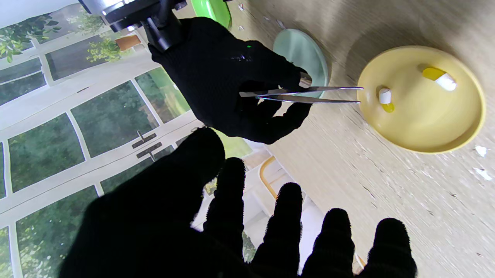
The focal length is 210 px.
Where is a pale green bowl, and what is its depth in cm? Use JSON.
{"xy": [304, 54], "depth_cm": 24.8}
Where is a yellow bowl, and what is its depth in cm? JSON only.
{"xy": [421, 98], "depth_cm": 17.3}
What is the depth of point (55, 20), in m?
0.786
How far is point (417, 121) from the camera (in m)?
0.184
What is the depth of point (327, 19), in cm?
20.4
